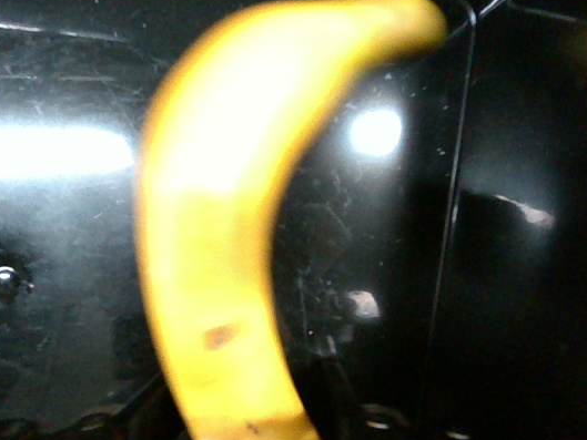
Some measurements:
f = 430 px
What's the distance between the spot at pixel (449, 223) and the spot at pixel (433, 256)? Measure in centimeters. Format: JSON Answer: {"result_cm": 1.3}
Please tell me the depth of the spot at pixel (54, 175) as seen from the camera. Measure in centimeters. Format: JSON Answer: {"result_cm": 14.2}
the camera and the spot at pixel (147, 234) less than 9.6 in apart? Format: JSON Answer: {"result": true}
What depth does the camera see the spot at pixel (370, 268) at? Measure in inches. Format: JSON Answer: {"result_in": 6.0}
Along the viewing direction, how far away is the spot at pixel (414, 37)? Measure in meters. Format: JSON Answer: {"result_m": 0.134}
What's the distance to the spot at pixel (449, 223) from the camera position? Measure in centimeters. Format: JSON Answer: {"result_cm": 15.3}
